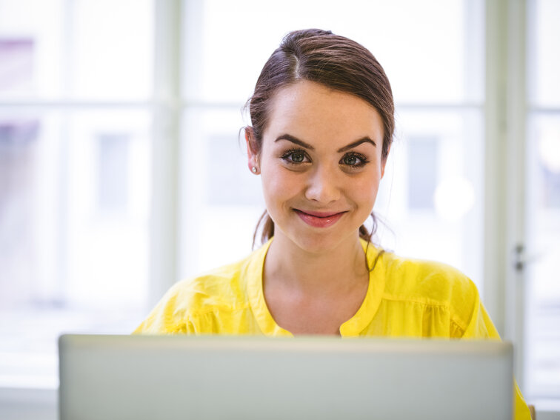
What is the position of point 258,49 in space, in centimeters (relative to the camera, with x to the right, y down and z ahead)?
(-11, -81, 240)

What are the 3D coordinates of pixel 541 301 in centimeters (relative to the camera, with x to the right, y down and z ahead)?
(126, 44, 232)

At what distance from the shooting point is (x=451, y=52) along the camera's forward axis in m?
2.36

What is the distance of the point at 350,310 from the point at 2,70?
7.62 ft

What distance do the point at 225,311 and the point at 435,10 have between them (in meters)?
1.94

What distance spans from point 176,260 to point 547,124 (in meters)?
1.94

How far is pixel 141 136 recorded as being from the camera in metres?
2.43

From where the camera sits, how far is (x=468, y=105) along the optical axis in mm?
2310

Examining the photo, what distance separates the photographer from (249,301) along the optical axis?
1.15 meters

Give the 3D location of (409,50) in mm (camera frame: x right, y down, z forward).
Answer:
(636, -788, 2359)

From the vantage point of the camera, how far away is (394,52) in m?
2.36

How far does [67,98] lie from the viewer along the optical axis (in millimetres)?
2432

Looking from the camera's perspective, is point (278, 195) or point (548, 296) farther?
point (548, 296)

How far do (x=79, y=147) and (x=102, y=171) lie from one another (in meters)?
0.18

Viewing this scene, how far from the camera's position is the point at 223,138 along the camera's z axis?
8.07 ft

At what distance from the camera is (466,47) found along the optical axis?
236 centimetres

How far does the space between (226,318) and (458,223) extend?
162 centimetres

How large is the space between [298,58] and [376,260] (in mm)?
520

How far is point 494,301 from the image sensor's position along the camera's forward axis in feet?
7.52

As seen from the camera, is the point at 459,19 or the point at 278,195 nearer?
the point at 278,195

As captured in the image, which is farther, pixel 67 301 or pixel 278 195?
pixel 67 301
